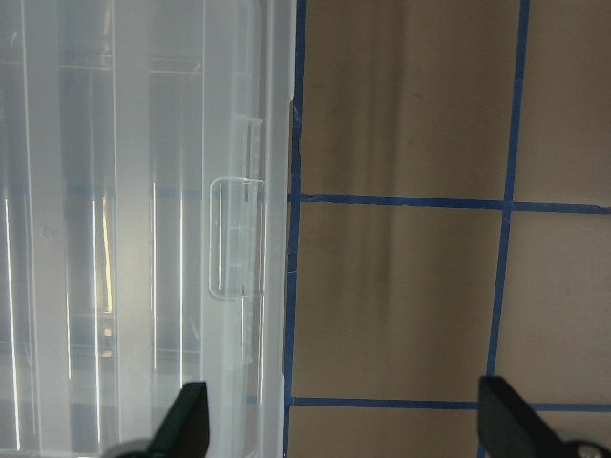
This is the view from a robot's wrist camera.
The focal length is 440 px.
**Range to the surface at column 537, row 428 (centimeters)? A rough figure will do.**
Maybe 11cm.

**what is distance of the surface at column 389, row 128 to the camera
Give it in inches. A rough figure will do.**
The depth is 19in.

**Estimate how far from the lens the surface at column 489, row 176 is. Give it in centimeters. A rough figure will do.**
That's 49cm.

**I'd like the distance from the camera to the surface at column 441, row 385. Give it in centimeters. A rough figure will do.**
Roughly 52cm.

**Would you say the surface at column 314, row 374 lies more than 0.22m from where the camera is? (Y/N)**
Y

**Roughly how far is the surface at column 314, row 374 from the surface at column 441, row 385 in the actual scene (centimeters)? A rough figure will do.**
About 15cm.

